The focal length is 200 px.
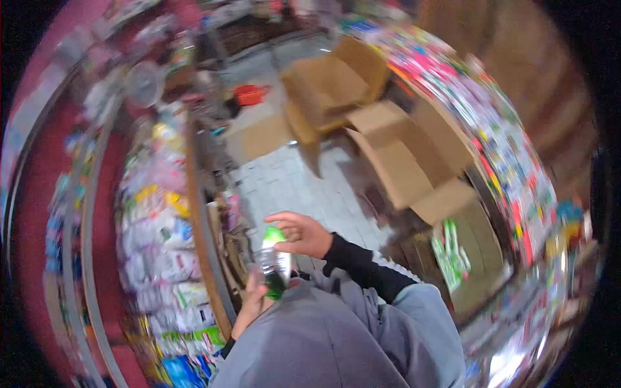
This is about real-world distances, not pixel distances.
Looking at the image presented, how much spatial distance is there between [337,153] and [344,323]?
134.7 centimetres

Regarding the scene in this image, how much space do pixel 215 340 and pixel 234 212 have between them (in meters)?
0.781

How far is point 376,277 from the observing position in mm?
324

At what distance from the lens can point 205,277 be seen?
613mm

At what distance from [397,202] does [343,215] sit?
2.473ft

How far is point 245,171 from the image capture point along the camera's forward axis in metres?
1.633

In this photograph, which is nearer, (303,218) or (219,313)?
(303,218)

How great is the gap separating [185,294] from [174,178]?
46.7cm

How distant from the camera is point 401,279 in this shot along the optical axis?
319mm

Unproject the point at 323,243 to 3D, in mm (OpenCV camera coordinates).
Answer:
(36, 85, 330)

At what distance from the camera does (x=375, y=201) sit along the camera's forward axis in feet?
4.153

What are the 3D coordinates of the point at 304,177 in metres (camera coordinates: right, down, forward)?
(0.017, -0.122, 1.528)

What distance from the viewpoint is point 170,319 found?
0.456m

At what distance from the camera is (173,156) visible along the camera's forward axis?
726 mm

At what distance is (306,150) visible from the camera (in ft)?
4.135

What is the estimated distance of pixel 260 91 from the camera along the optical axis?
1872 mm

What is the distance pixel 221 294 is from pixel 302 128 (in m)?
0.977

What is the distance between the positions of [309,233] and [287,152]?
134.3 cm

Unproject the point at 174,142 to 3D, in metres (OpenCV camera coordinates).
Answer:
(-0.587, -0.235, 0.750)
